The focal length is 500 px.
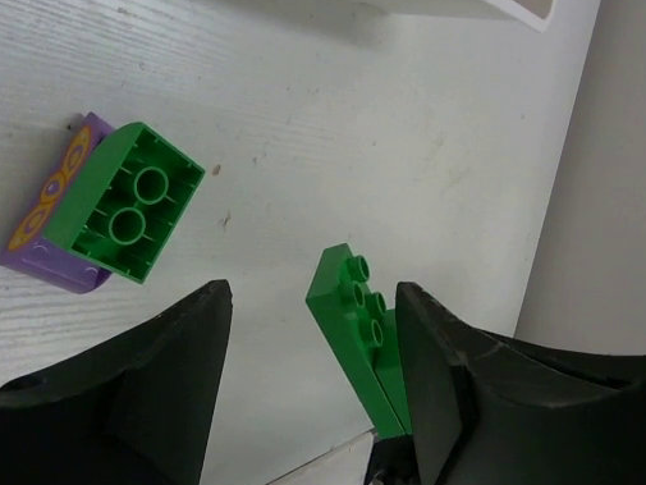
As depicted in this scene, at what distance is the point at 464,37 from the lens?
386mm

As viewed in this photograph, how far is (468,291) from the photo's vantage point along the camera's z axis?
52.9 centimetres

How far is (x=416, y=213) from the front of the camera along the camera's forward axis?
398 millimetres

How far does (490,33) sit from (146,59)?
1.057 ft

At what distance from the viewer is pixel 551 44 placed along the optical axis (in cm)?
53.4

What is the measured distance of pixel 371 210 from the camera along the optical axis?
1.147ft

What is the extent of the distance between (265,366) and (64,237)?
6.88 inches

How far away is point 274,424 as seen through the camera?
1.080ft

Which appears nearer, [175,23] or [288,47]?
[175,23]

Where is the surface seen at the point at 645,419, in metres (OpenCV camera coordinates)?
(0.025, 0.014, 0.038)

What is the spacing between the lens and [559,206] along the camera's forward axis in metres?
0.71

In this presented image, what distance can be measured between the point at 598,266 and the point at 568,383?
27.29 inches

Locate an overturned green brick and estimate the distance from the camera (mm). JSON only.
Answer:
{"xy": [132, 202], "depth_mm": 171}

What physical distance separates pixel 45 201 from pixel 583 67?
726mm

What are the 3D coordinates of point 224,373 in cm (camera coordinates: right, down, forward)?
(-5.5, 7.3, 28.1)

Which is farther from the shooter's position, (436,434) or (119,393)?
(436,434)

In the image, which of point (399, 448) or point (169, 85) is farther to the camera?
point (399, 448)

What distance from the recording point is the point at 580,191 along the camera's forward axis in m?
0.69
